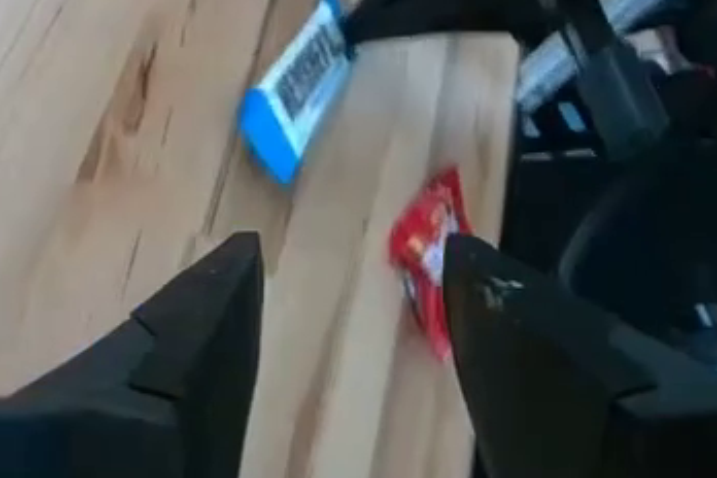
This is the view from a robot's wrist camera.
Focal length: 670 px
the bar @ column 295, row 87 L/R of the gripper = left
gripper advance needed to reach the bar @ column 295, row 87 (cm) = 14.8
